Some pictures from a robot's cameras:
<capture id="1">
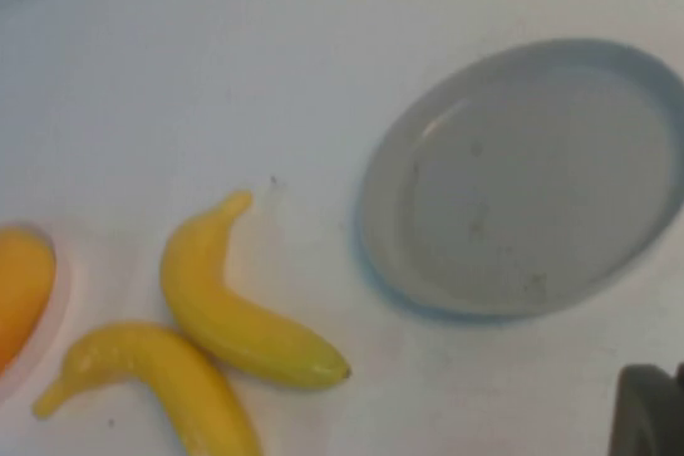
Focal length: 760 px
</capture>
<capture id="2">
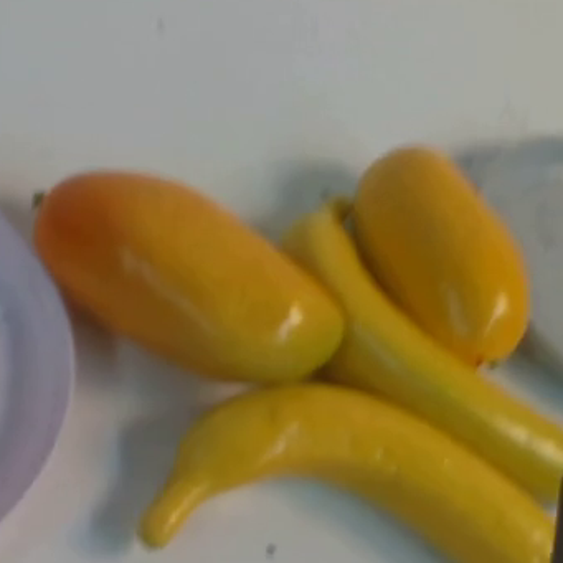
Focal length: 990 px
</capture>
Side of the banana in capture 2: right.
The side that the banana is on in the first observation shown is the left.
